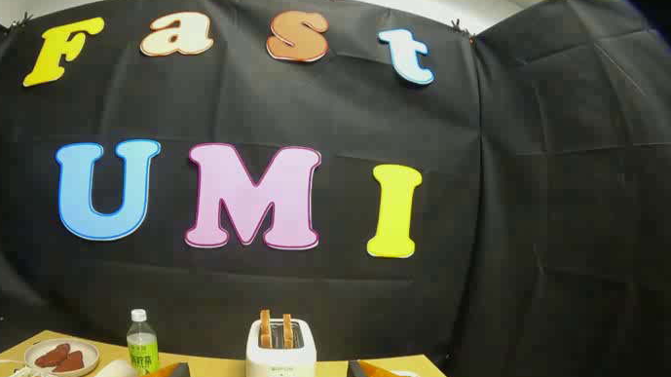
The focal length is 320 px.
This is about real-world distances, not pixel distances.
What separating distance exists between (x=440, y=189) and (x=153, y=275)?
0.882 metres

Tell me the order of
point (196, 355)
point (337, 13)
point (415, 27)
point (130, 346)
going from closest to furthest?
1. point (130, 346)
2. point (196, 355)
3. point (337, 13)
4. point (415, 27)

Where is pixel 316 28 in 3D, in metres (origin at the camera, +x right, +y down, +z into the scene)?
(-0.035, -0.622, 0.950)

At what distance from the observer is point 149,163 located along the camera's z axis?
740 mm

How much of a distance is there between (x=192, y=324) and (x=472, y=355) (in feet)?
2.968

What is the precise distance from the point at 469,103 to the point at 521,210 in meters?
0.469

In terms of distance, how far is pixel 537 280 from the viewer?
78.5 centimetres

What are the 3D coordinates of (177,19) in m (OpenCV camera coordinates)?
(-0.471, -0.680, 0.830)

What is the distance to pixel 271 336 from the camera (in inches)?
19.99

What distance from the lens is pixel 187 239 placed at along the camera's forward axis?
73.6cm

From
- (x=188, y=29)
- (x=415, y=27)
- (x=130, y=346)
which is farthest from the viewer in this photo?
(x=415, y=27)

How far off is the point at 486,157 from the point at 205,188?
0.916 m

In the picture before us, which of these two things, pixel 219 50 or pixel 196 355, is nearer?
pixel 196 355

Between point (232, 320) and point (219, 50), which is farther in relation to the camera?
point (219, 50)

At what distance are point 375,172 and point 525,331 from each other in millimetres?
720

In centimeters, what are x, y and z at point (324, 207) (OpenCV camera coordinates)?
(-2.8, 5.6, 85.1)

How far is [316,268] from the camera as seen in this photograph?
0.817 meters

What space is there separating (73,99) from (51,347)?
2.740 feet

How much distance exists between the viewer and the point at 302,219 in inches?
32.48

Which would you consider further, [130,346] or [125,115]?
[125,115]

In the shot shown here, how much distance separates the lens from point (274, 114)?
2.812ft

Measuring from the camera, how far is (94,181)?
2.260 feet

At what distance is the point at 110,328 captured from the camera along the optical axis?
63.9cm
